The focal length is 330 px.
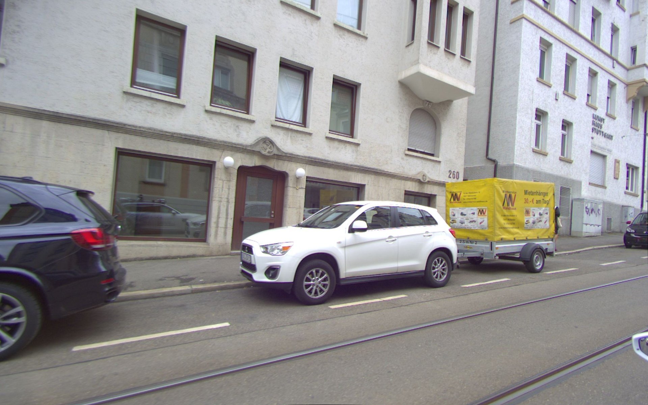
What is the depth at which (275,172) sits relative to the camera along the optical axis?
9178mm

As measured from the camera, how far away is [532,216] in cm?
833

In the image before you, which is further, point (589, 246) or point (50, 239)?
point (589, 246)

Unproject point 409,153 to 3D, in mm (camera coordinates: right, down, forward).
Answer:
(2855, -1694, 11385)

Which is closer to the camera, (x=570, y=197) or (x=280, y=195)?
(x=280, y=195)

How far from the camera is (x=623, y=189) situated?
20.5 metres

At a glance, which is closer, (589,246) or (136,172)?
(136,172)

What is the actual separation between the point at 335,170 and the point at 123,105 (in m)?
5.50

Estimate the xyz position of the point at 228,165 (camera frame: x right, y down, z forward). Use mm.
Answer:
(-2425, -948, 8269)

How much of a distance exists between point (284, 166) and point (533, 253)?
662 centimetres

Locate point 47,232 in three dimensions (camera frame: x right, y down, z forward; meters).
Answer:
(-2.83, 0.27, 3.37)

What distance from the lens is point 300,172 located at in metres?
9.08

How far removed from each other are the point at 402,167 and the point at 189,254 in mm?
7133

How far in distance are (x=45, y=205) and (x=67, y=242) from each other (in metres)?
0.46

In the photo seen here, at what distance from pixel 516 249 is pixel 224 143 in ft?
24.6

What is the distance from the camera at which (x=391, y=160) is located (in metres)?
11.0

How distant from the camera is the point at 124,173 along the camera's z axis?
1056cm

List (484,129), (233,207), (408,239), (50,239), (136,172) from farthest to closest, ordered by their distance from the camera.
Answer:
1. (484,129)
2. (136,172)
3. (233,207)
4. (408,239)
5. (50,239)

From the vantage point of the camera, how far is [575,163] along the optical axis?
17368 mm

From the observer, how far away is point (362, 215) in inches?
218

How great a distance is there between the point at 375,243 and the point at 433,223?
1553 mm

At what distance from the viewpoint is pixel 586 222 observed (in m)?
16.8

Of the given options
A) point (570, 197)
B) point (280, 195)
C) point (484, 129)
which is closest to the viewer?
point (280, 195)
